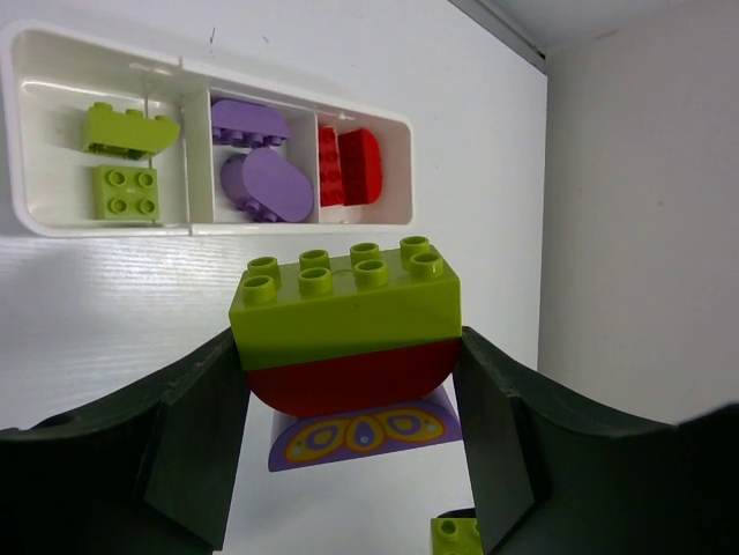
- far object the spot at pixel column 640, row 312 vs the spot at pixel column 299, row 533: The spot at pixel column 640, row 312
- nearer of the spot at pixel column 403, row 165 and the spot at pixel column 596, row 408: The spot at pixel column 596, row 408
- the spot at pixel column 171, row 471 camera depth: 86 mm
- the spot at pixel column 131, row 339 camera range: 288 mm
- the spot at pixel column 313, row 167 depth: 342 mm
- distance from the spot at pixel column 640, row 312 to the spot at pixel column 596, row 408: 689 mm
